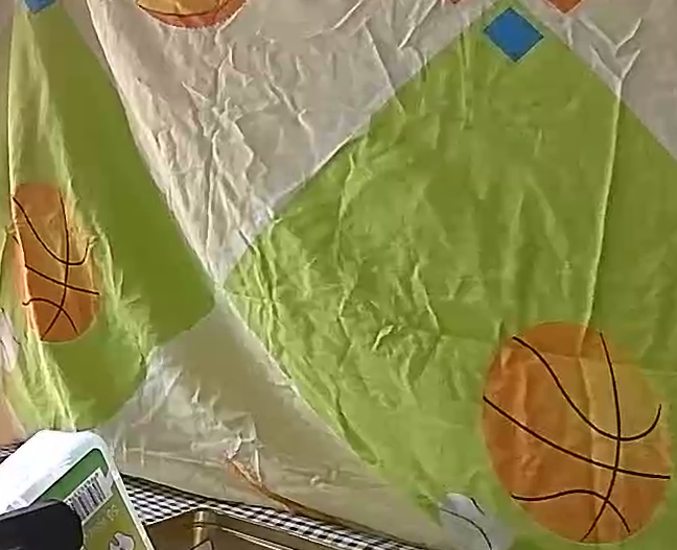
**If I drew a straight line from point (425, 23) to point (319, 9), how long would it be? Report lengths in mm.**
about 96 mm

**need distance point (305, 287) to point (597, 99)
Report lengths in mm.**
about 280 mm

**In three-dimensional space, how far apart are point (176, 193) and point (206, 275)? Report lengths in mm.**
about 83 mm

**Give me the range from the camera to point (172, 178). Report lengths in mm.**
about 577 mm

